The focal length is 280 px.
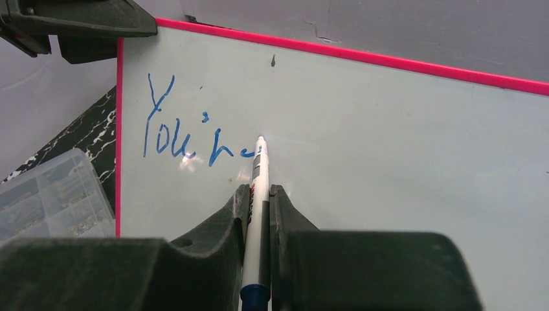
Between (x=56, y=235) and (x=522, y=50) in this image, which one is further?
(x=522, y=50)

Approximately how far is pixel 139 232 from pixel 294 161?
0.587ft

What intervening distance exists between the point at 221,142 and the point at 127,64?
108 millimetres

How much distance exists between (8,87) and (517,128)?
0.657 metres

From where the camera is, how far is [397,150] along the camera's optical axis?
0.564ft

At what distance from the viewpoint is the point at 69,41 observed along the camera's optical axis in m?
0.225

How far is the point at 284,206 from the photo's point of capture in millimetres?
108

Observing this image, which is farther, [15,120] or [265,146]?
[15,120]

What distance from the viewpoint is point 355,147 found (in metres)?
0.181

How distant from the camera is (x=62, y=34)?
0.187m

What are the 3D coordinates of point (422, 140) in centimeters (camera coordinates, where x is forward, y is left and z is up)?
(16.6, -8.7, 1.1)

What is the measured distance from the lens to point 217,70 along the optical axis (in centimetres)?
20.6

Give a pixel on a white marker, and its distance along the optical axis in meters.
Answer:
[257, 184], 0.143 meters

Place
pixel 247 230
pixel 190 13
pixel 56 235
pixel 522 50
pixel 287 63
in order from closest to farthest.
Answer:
pixel 247 230 < pixel 287 63 < pixel 56 235 < pixel 522 50 < pixel 190 13

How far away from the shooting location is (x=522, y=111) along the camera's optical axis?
0.145 m

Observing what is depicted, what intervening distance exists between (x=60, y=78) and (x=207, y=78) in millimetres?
480

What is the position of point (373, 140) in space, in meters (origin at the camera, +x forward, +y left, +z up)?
(0.176, -0.062, 0.011)

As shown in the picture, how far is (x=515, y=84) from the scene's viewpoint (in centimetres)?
14.4
